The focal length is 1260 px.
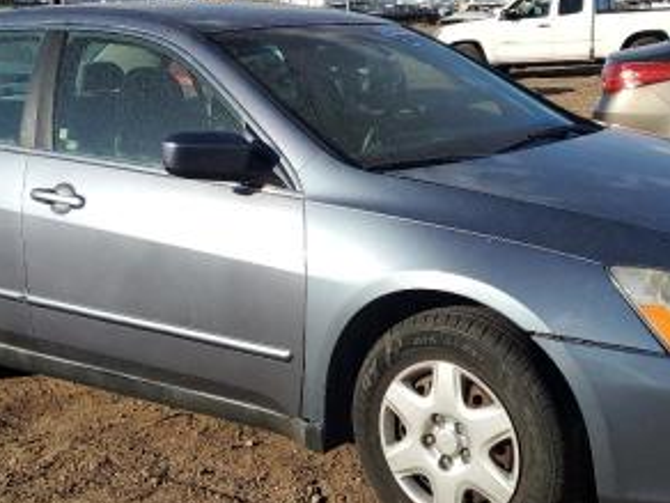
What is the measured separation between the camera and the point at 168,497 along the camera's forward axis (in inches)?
158

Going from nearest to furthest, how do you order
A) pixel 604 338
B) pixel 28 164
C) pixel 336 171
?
pixel 604 338 < pixel 336 171 < pixel 28 164

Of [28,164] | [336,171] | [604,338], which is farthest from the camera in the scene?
[28,164]

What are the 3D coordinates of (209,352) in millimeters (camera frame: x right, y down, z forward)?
(-389, 315, 3935)

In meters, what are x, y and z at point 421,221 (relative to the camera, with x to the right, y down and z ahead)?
(0.24, -0.08, 3.51)

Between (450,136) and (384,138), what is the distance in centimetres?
29

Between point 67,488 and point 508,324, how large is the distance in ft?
5.45

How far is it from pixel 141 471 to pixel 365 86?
151 cm

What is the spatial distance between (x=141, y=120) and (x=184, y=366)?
857 millimetres

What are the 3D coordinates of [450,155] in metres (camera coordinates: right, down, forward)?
(0.37, -0.31, 4.02)

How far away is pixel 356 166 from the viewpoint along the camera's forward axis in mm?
3789

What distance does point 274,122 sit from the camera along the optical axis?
3.93 metres

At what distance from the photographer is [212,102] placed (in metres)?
4.09

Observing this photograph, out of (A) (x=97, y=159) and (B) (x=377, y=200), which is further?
(A) (x=97, y=159)

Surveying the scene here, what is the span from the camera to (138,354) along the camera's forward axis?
13.6 feet

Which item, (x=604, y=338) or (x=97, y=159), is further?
(x=97, y=159)

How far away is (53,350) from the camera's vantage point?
4426 millimetres

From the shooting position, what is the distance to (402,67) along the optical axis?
4616 millimetres

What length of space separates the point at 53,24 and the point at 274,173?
1324 millimetres

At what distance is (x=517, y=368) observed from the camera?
10.6 feet

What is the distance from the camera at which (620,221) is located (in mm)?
3401

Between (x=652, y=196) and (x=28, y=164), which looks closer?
(x=652, y=196)

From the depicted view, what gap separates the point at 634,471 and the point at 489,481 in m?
0.40
